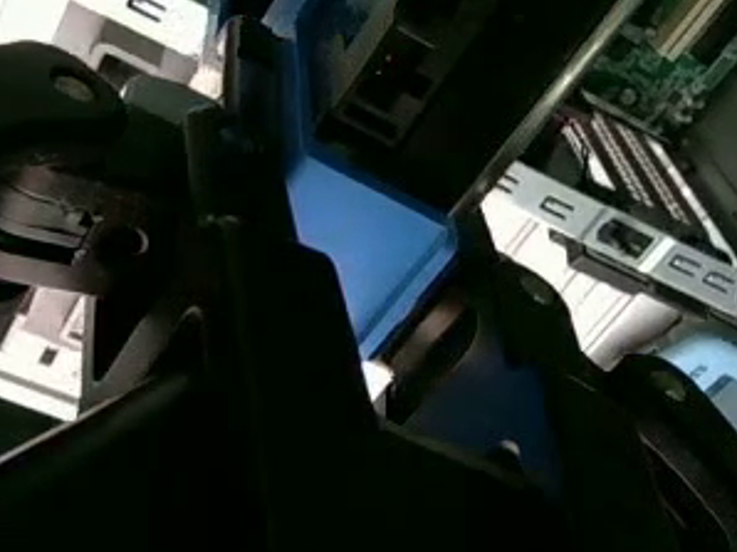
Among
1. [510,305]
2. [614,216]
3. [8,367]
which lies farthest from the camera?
[8,367]

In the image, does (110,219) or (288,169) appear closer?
(110,219)

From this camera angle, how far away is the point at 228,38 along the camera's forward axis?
6.08 inches

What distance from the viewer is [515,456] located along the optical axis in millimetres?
105

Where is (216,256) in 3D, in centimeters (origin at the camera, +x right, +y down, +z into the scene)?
(-1.5, -0.2, 9.3)

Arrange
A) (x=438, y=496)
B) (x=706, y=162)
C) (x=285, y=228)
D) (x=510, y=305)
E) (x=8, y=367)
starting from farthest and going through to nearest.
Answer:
(x=8, y=367) > (x=706, y=162) > (x=510, y=305) > (x=285, y=228) > (x=438, y=496)

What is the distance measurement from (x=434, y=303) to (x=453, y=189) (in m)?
0.017

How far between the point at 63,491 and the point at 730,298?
32.3cm

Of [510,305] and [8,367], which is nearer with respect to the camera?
[510,305]

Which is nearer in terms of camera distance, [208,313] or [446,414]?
[208,313]

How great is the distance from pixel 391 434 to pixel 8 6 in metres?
0.423

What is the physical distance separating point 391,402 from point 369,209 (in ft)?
0.086

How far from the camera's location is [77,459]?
0.242ft

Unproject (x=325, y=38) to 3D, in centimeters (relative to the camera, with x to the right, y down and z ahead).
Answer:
(-0.7, -3.7, 15.1)

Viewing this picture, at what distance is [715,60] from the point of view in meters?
0.476

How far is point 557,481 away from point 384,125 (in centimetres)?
6.1

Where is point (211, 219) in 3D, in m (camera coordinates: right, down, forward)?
(-0.016, -0.006, 0.100)

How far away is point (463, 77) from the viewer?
0.135 meters

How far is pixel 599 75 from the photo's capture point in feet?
1.552

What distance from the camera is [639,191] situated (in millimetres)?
409

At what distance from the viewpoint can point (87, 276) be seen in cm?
10.8

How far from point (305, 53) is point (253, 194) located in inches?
2.04

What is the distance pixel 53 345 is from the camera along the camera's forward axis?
0.572 metres
